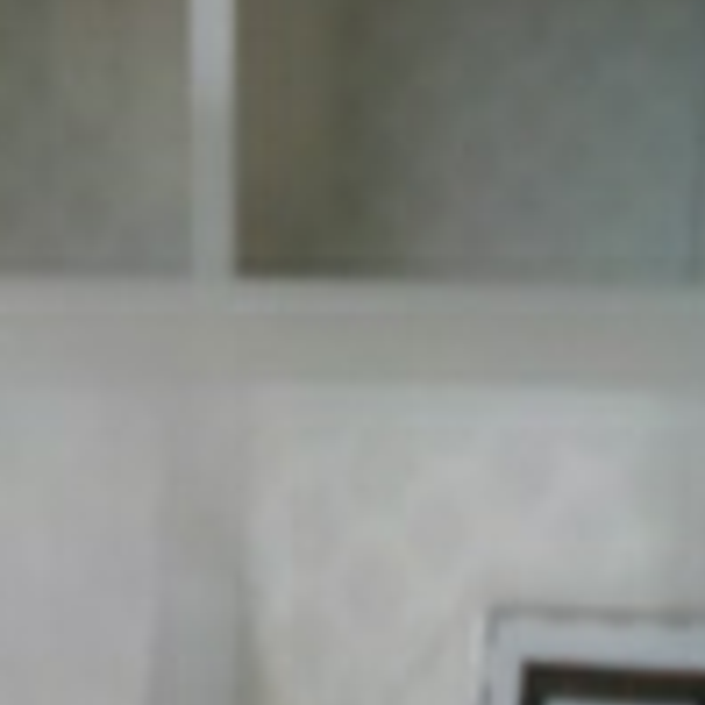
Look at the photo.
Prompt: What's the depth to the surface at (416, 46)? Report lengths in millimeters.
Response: 148 millimeters

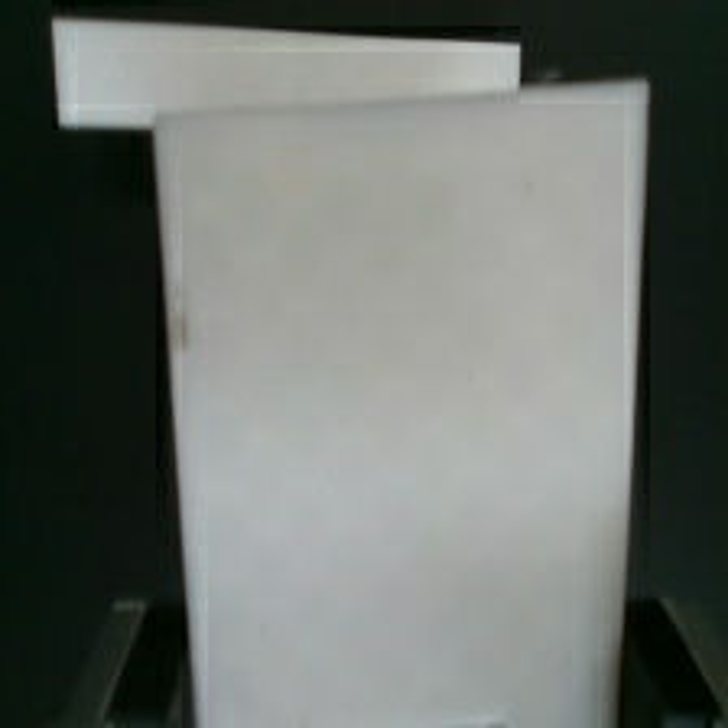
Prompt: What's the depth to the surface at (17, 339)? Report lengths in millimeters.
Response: 229 millimeters

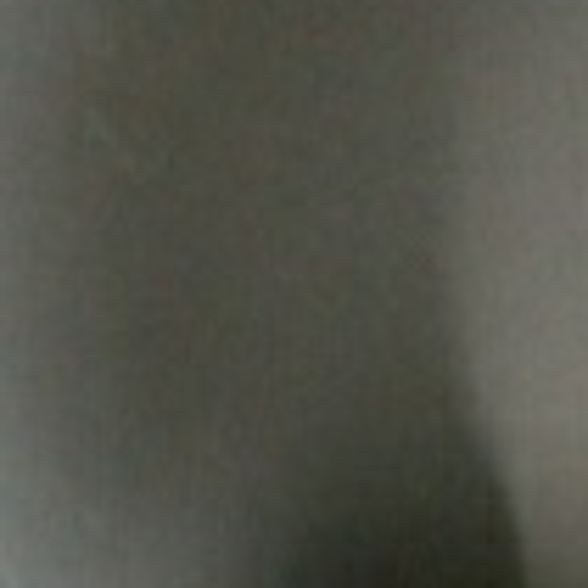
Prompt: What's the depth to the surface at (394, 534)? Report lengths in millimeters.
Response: 83 millimeters

